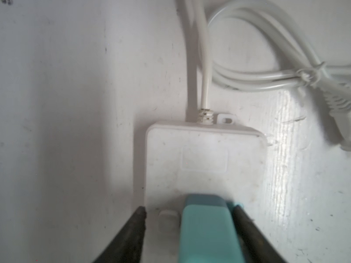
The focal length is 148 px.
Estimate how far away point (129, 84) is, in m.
0.121
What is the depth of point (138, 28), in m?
0.116
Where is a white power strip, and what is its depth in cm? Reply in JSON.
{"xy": [204, 146], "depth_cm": 9.4}
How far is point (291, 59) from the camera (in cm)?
10.7
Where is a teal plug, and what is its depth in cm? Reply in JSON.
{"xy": [206, 227], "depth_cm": 7.0}
